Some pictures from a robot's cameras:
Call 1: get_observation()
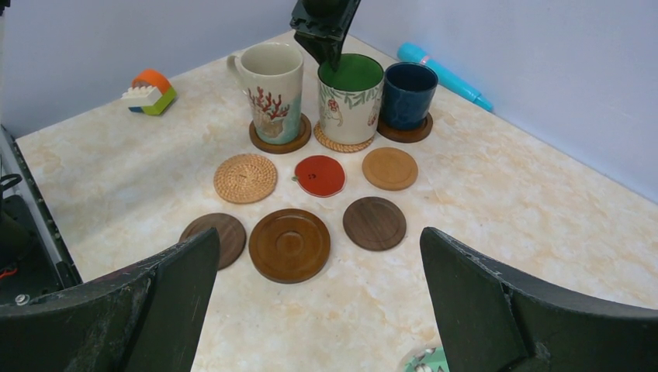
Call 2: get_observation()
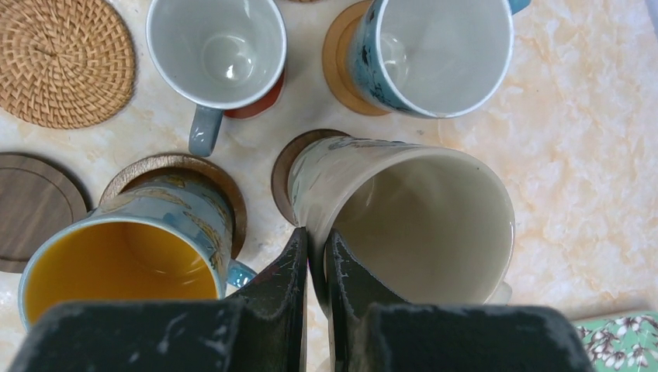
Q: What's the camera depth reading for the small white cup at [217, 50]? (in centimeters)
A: Roughly 24.3 cm.
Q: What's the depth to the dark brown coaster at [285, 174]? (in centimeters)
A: It's about 27.6 cm away.
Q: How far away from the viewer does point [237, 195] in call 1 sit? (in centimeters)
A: 50.4 cm from the camera.
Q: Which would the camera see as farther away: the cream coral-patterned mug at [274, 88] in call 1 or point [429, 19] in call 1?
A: The farther one is point [429, 19] in call 1.
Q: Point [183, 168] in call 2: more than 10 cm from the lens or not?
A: Yes
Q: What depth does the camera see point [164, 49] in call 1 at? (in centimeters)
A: Its depth is about 71.5 cm.
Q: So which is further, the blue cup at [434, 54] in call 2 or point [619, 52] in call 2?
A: Point [619, 52] in call 2 is deeper.
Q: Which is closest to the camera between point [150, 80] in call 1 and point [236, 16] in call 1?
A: Pretty sure it's point [150, 80] in call 1.
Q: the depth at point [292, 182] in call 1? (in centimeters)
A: Estimated at 52.9 cm.
